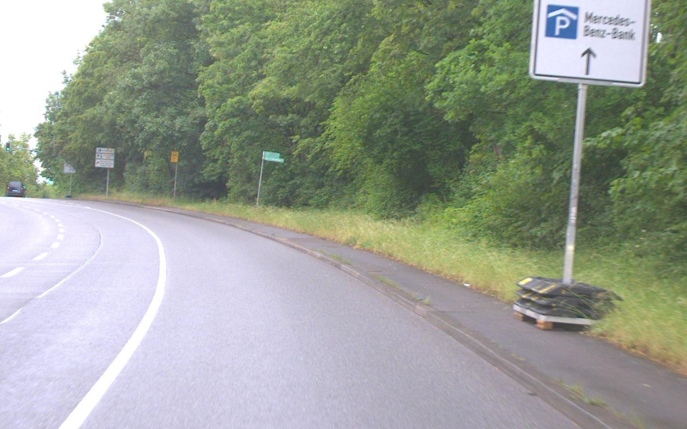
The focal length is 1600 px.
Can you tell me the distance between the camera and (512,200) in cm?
3466

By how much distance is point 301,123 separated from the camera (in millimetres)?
72193

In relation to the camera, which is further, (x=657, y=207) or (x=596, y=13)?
(x=657, y=207)

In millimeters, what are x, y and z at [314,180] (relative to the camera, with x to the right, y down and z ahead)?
(-1272, -1457, 69593)

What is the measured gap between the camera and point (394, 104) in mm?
46940

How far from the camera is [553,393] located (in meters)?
11.7

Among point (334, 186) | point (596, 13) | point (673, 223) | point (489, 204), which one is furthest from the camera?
point (334, 186)

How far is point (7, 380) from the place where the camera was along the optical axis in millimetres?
12508

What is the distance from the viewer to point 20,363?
13.7 meters

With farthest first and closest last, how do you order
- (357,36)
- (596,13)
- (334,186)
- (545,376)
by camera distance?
(334,186)
(357,36)
(596,13)
(545,376)

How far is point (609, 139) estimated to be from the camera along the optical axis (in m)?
27.8

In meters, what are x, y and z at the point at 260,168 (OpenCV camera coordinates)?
(-4.02, -2.18, 77.01)

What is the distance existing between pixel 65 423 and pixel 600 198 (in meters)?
19.5

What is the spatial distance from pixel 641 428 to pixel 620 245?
63.1ft

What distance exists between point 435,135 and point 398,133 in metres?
1.40

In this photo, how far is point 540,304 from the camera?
58.1ft

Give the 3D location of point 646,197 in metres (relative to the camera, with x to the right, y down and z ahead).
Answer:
(4.81, -0.27, 25.45)

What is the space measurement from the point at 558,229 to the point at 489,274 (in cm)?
792

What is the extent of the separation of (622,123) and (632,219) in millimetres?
1931

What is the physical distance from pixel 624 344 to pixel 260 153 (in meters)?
58.9

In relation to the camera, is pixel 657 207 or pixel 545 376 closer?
pixel 545 376

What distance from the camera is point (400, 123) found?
154 ft

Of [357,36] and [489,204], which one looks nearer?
[489,204]
